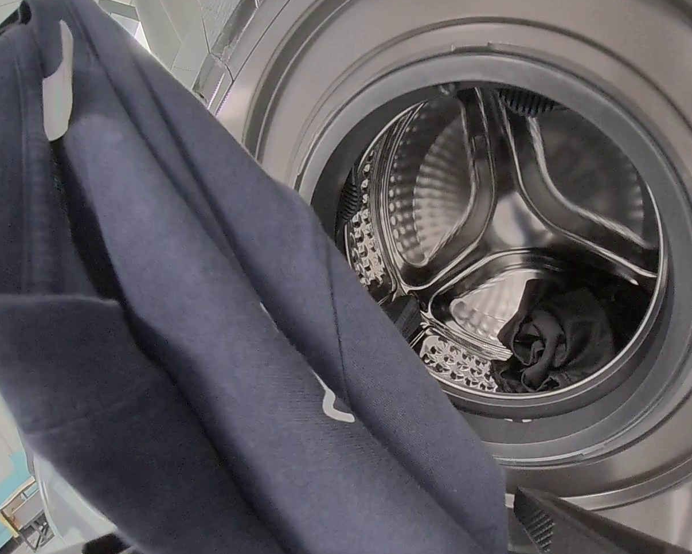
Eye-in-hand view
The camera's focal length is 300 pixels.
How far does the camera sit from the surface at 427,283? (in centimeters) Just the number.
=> 54.6
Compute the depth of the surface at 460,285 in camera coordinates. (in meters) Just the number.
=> 0.505
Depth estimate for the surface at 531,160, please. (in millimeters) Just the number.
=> 358
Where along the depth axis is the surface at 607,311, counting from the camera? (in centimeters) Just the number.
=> 25.8
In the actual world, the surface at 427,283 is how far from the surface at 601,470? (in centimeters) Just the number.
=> 42.0
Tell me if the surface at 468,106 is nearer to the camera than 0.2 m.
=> No.
